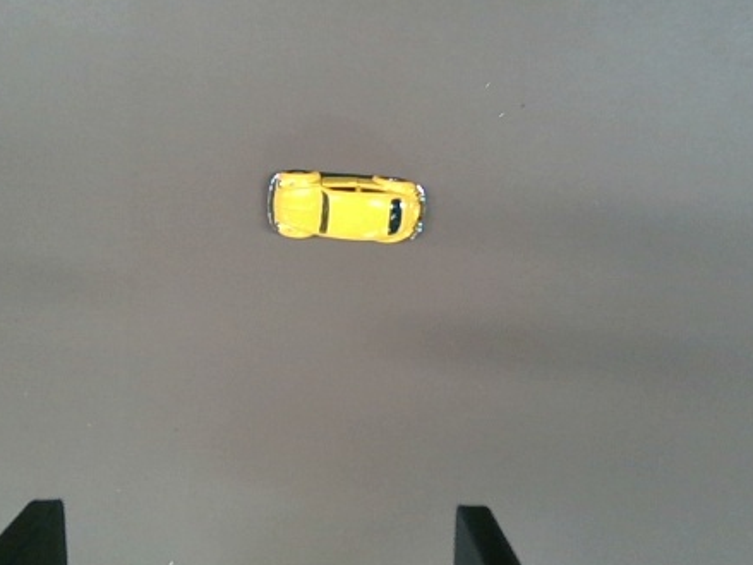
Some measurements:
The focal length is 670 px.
tool-frame up/down offset to the yellow beetle car at x=311, y=205: 7 cm up
required lateral move for the yellow beetle car at x=311, y=205: right
TCP to the yellow beetle car at x=311, y=205 along tool axis: 31 cm
